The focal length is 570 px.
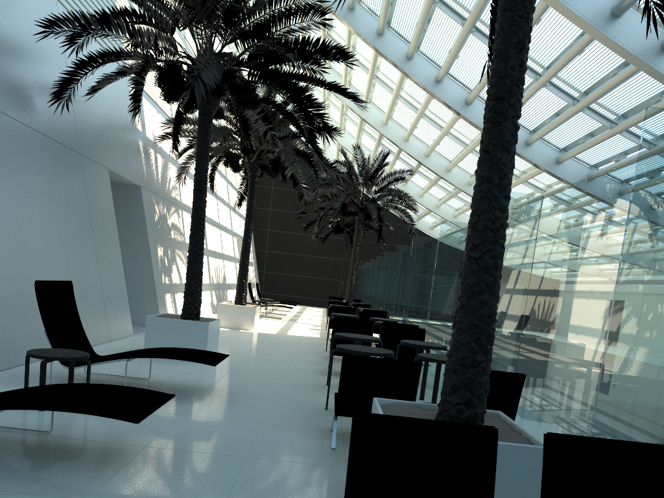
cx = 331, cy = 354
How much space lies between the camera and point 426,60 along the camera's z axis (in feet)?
48.0

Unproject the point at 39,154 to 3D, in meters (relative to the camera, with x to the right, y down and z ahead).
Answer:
(-4.30, -2.94, 8.31)

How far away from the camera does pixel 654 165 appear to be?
3.20m

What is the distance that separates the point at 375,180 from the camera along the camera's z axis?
22150 mm

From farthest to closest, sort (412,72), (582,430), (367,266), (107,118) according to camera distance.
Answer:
(367,266), (412,72), (107,118), (582,430)

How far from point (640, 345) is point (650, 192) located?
875 mm

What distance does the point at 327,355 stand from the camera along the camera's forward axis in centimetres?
1183

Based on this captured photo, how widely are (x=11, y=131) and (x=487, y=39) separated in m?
9.36

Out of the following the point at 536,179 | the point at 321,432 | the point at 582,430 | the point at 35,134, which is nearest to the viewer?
the point at 582,430

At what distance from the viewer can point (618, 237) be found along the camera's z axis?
14.2ft

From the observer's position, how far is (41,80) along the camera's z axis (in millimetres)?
8638

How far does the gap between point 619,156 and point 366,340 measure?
9.84m

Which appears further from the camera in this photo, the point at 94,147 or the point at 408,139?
the point at 408,139

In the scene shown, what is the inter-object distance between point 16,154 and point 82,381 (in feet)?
11.3

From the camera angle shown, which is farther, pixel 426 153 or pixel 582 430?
pixel 426 153

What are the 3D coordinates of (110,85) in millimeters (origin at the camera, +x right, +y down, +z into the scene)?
(-4575, -5556, 11680)

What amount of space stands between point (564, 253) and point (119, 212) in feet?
35.3

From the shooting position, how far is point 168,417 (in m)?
5.54

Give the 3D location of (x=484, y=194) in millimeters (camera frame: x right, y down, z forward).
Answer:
(1004, -1052, 3716)

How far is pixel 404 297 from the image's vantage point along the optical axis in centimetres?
1459

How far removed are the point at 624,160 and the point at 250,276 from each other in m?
20.5

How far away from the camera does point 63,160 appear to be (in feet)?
29.8

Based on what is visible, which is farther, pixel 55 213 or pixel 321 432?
pixel 55 213
